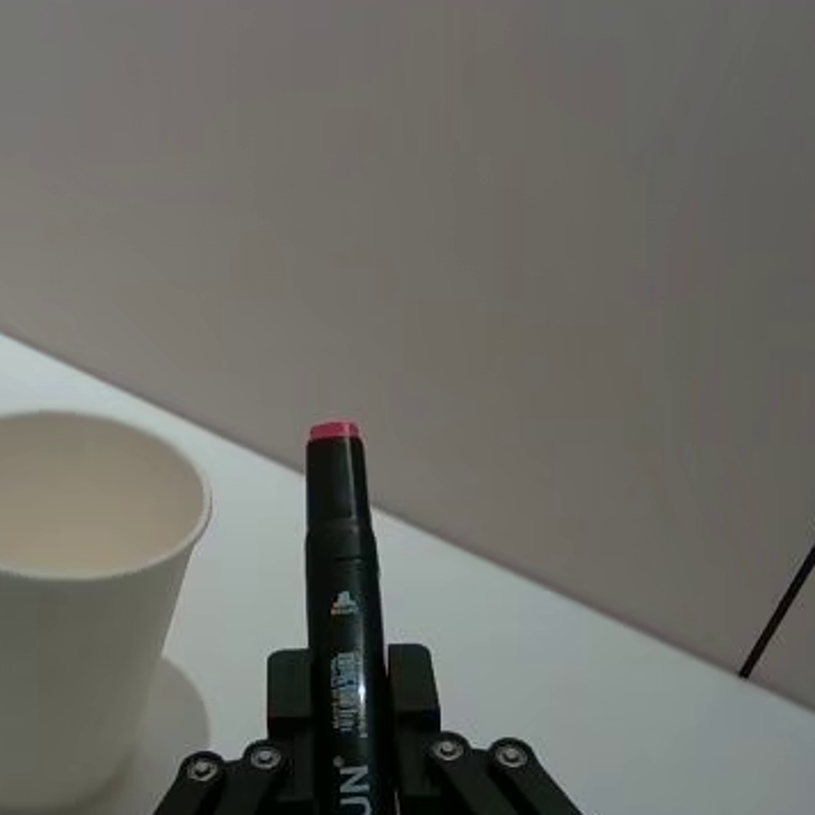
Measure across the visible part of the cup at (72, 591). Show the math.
Real size ≈ 13.2 cm
Edges: (42, 413), (105, 786)
Size in pixels = √((105 - 42)² + (786 - 413)²) = 378 px
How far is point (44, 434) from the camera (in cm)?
29.8
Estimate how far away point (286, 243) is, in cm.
46.4
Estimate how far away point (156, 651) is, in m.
0.30
